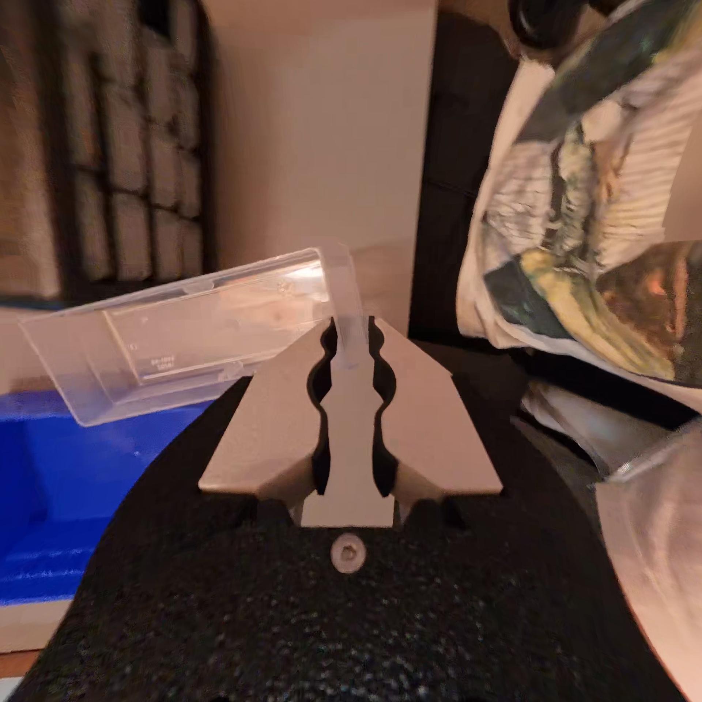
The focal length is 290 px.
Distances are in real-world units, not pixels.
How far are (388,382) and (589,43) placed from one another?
1.457 ft

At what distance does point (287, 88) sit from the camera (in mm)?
313

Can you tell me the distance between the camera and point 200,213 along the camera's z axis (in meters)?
0.31

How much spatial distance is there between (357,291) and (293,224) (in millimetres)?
255

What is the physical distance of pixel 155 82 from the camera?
0.729 ft

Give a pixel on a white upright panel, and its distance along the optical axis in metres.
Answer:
(323,152), 0.330 metres

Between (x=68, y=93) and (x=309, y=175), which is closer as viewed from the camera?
(x=68, y=93)

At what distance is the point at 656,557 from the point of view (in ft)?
0.71

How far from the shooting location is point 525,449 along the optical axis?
73mm

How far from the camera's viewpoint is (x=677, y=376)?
0.23 m

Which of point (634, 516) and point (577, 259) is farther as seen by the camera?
point (577, 259)

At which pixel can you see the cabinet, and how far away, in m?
(133,152), 0.199 m

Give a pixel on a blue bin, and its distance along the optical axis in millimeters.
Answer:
[57, 475], 387 millimeters

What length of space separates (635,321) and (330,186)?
32.6cm

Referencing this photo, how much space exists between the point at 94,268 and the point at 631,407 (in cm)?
58.9

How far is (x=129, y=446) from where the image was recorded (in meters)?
0.39

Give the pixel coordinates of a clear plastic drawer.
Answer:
[171,342]

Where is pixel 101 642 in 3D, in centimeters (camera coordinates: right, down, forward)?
(-3.5, 4.1, 4.1)

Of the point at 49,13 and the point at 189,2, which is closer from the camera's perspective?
the point at 49,13

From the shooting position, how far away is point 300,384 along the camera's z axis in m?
0.09

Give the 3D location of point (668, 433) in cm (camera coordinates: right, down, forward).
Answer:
(39.8, 10.4, 37.0)
